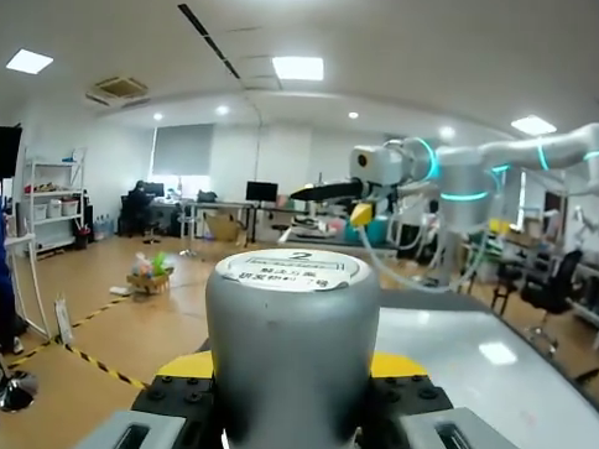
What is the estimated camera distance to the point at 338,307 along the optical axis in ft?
0.198

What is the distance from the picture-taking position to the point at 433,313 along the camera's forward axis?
1.782 feet

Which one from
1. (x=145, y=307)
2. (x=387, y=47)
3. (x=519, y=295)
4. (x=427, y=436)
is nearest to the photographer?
(x=427, y=436)

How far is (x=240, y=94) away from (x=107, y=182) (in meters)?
3.086

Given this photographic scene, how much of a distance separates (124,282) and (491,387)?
10.050 ft

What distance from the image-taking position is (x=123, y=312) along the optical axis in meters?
1.750

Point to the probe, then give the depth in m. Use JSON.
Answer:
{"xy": [288, 355], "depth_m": 0.058}

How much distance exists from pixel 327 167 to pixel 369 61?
2.647 metres

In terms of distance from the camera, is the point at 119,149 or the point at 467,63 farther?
the point at 119,149

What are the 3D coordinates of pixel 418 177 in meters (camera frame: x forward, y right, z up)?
(0.489, 0.242, 0.098)

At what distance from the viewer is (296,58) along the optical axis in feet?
8.515

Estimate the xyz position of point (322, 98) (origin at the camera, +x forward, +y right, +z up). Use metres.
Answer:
(3.677, 0.350, 1.936)

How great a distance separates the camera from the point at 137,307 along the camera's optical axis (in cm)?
190.7

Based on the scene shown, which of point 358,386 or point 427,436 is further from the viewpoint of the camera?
point 358,386

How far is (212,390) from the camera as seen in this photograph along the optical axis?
0.068 metres

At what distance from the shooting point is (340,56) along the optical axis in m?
2.516

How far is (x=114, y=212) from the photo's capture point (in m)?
4.345

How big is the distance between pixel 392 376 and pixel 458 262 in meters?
3.016
